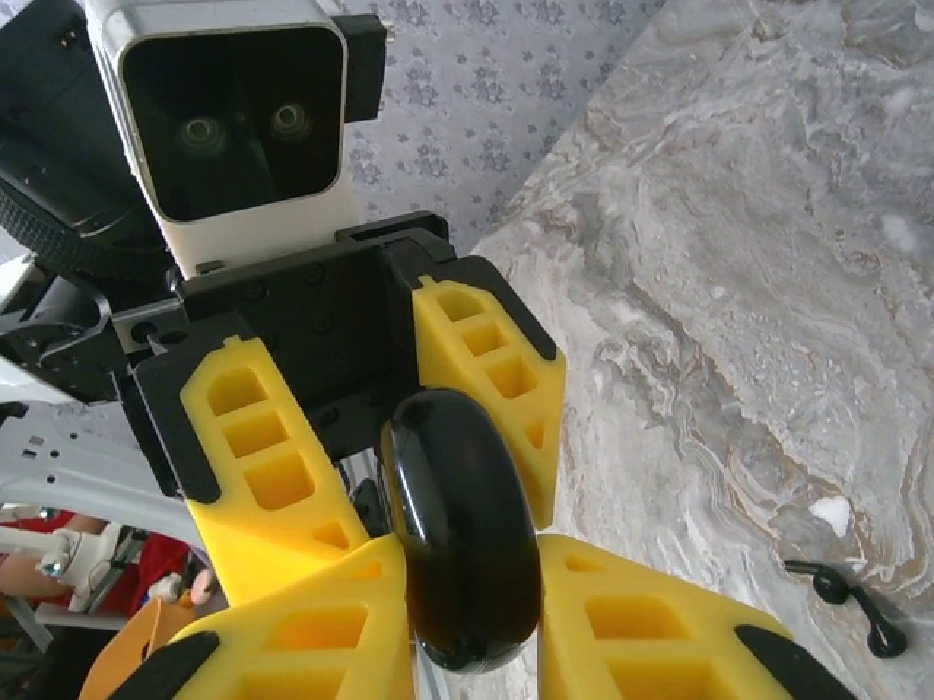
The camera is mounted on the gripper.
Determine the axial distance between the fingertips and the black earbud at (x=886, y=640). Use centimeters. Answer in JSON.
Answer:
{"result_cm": 10.7}
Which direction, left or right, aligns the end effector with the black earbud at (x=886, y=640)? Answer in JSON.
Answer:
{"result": "right"}
